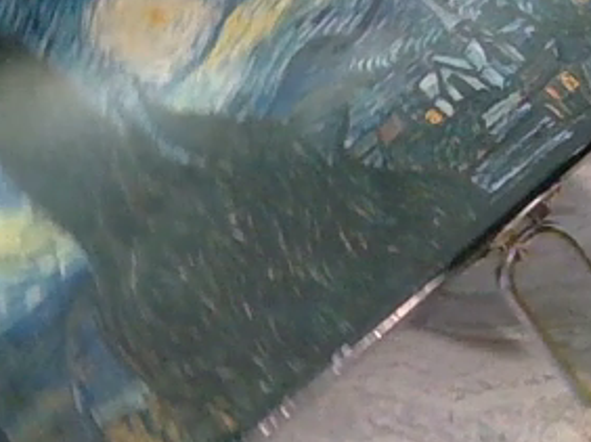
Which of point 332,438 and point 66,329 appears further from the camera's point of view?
point 332,438

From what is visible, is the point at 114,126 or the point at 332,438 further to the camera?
the point at 332,438

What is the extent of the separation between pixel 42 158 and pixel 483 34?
0.105 m

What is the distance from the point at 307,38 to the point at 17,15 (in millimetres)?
70

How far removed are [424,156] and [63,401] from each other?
0.093m

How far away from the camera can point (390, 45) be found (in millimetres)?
193

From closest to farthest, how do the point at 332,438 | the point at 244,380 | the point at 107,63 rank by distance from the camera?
the point at 244,380 < the point at 107,63 < the point at 332,438

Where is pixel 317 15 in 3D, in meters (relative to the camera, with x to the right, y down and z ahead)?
(0.005, -0.048, 0.195)

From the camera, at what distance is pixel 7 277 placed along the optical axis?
172 mm

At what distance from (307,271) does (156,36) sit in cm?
6.6

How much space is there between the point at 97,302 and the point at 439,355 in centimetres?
12.3

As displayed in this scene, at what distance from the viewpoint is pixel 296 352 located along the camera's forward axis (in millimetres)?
170

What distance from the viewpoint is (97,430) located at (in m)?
0.163

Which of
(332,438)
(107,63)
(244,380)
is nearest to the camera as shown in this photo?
(244,380)

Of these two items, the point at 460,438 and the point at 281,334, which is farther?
the point at 460,438

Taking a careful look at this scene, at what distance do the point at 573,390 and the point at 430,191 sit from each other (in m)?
0.107

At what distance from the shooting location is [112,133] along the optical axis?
18.4 cm

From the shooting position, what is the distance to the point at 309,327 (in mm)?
172

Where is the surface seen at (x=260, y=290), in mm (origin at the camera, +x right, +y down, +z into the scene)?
(-8, 14, 174)

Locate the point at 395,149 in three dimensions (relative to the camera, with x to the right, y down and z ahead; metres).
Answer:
(0.022, -0.016, 0.185)

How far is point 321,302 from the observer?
0.569 feet

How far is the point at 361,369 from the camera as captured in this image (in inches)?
10.03

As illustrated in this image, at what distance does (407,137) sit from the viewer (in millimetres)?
186
